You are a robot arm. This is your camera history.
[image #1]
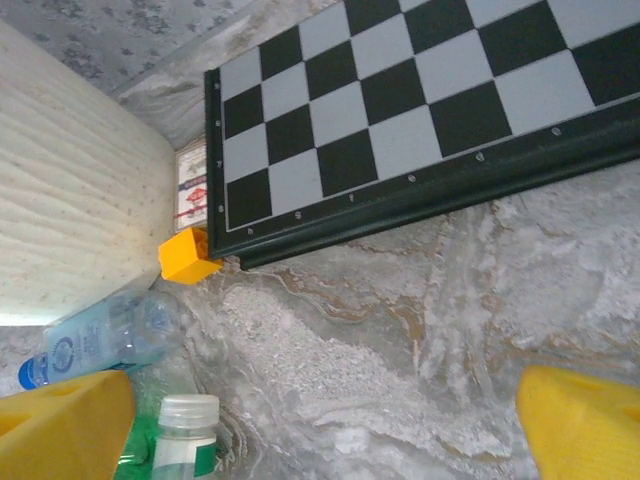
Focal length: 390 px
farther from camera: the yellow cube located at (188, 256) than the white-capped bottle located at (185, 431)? Yep
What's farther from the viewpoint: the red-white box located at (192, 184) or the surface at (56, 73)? The red-white box located at (192, 184)
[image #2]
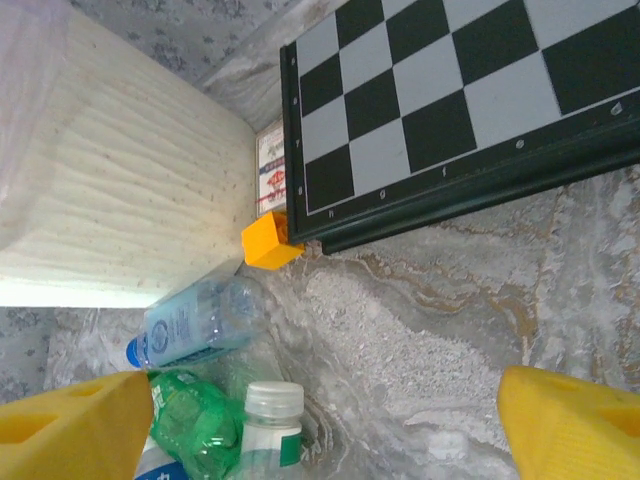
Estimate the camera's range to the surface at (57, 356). 60.9 cm
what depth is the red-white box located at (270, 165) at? 34.6 cm
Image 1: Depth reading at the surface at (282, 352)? 28.9 cm
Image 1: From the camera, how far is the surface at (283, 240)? 27.2 cm
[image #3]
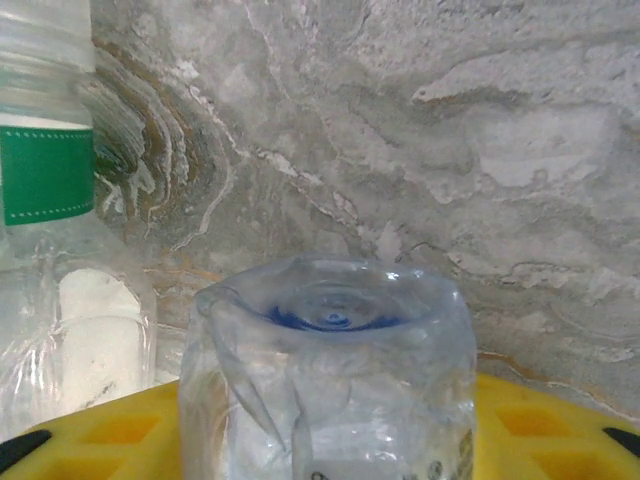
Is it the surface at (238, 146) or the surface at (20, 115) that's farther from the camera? The surface at (238, 146)
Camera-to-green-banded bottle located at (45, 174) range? 7.6 cm
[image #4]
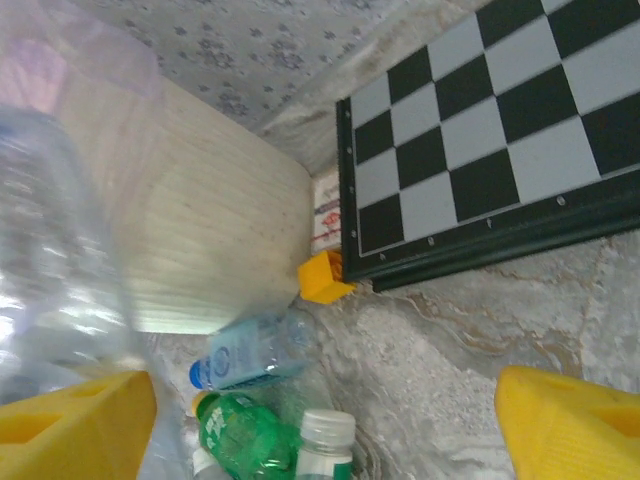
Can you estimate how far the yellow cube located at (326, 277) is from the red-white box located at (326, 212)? 7.1 cm
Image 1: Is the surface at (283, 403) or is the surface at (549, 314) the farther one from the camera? The surface at (283, 403)
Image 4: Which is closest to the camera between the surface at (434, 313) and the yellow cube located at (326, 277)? The surface at (434, 313)
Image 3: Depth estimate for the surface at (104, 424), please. 6.8 cm
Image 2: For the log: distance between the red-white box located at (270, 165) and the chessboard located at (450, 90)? 17.2 cm
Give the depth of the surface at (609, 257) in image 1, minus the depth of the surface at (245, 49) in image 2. -23.9 cm
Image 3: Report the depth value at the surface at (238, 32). 9.0 cm
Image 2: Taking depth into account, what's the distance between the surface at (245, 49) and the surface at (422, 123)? 30.8 cm
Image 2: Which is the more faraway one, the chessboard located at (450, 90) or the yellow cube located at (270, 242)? The yellow cube
